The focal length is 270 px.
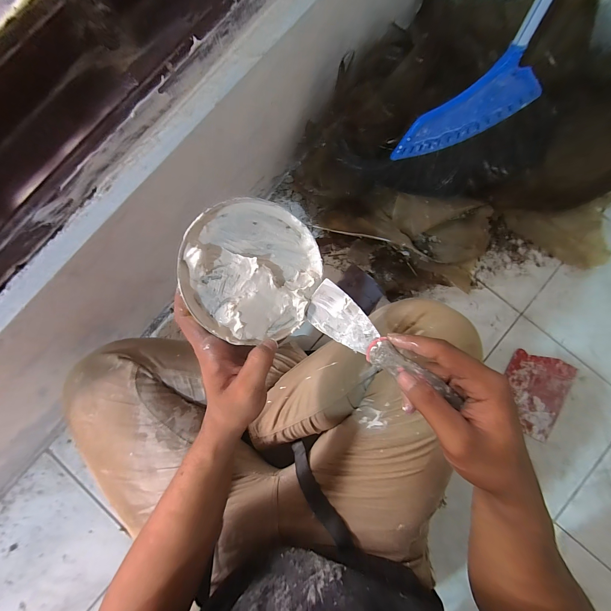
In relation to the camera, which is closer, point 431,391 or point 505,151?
point 431,391

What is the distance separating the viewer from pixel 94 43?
301 millimetres

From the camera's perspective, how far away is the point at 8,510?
23.48 inches

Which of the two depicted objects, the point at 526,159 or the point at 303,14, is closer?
the point at 303,14

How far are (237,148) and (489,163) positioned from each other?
0.497m

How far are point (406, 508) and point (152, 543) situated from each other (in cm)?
31.3

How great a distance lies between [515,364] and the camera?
0.593 metres

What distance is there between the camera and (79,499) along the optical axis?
59.2cm

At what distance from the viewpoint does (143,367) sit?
41.4cm

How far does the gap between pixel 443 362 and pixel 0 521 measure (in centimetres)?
97.5

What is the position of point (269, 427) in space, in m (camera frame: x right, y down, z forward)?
(-0.063, 0.214, 0.470)

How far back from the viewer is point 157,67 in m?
0.313

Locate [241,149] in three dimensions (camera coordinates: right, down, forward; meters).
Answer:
(-0.108, -0.264, 0.456)

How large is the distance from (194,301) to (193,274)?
0.086 ft

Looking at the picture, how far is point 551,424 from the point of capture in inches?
23.06

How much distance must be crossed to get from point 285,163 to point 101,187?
0.377 m

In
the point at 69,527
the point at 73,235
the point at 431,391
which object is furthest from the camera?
the point at 69,527

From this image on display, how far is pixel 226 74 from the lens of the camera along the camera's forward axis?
0.353 meters

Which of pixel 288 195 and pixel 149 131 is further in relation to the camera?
pixel 288 195

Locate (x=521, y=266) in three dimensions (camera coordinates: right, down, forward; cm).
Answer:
(49.5, -8.9, 61.7)

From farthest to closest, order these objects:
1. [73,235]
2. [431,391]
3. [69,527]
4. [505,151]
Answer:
[69,527] > [505,151] > [73,235] > [431,391]

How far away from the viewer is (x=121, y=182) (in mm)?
341

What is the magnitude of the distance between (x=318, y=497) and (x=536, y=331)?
580 mm
